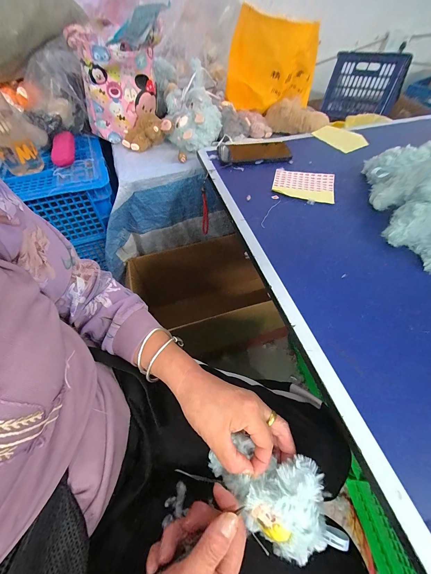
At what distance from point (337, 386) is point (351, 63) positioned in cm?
166.1

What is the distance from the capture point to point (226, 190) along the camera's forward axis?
1.520ft

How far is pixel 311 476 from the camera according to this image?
238mm

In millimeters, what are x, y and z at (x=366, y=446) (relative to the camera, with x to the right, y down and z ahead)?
(142, 150, 220)

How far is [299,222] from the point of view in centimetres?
43.1

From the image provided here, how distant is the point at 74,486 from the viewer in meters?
0.25

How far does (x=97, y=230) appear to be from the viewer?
0.63 meters

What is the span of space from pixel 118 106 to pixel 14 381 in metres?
0.67

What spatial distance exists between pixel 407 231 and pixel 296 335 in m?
0.24

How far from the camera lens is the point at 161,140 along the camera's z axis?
2.146 feet

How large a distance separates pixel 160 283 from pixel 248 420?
720 mm

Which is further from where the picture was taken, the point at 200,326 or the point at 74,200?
the point at 200,326

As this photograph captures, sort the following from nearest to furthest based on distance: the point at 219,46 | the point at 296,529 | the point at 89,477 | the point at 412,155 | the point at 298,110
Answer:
the point at 296,529 < the point at 89,477 < the point at 412,155 < the point at 298,110 < the point at 219,46

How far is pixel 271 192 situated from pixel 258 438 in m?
0.42

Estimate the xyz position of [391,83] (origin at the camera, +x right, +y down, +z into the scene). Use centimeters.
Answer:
(94.2, -109.0, 125.5)

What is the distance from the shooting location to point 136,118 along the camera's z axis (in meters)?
0.62

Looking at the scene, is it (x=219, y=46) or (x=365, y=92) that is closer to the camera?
(x=219, y=46)

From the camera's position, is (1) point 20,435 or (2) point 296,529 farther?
(2) point 296,529

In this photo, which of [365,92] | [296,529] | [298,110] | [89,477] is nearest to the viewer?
[296,529]

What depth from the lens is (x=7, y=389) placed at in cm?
17.5

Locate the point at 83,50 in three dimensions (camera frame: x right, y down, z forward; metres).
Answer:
(-0.285, -0.510, 0.506)

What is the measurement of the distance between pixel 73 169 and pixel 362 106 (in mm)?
1783

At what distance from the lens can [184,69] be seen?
0.74m
